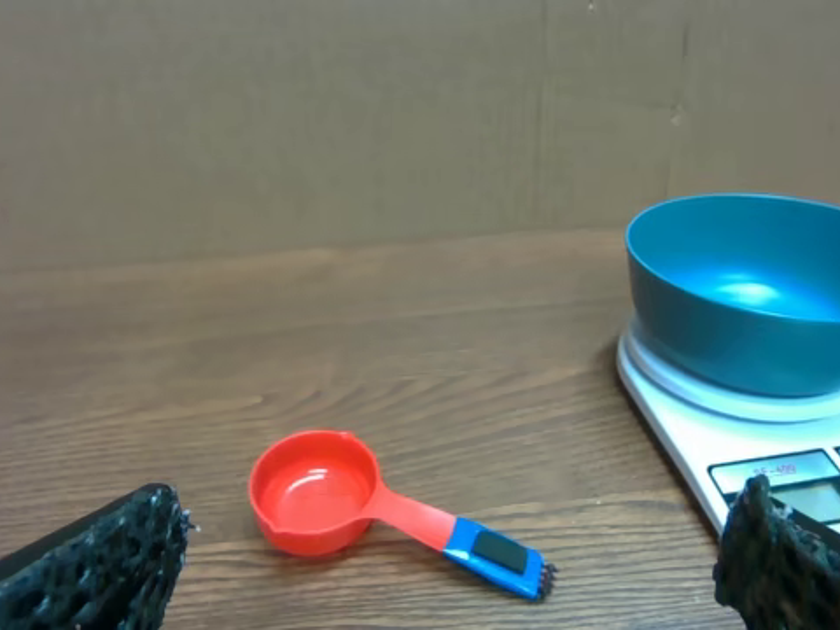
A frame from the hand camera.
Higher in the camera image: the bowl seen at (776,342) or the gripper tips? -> The bowl seen at (776,342) is higher in the camera image.
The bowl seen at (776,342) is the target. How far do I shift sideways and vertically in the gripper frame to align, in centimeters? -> Shift 15.3 cm to the right and 6.0 cm down.
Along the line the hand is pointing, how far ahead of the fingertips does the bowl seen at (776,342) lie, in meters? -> Around 0.172 m to go.
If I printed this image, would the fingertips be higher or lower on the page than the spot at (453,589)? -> The fingertips are higher in the image.
